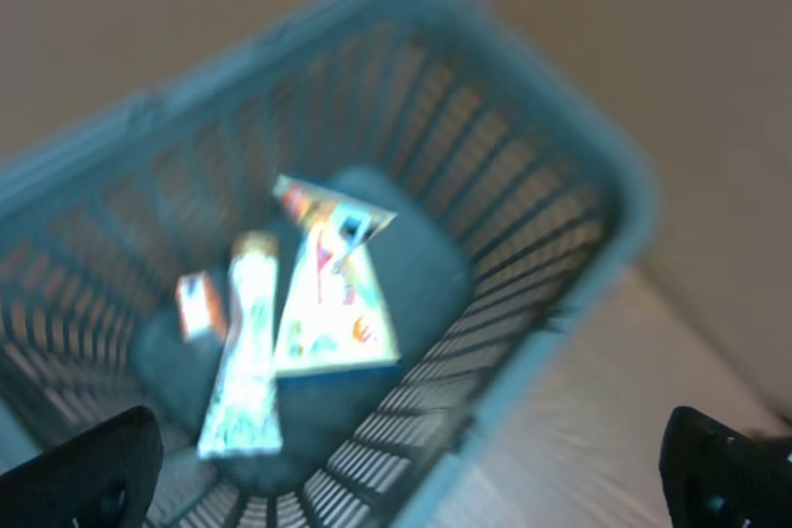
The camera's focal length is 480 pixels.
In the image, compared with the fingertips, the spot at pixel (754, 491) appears lower.
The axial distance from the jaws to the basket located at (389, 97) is 443mm.
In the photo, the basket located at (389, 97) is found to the left of the gripper.
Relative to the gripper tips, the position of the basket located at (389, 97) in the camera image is higher.
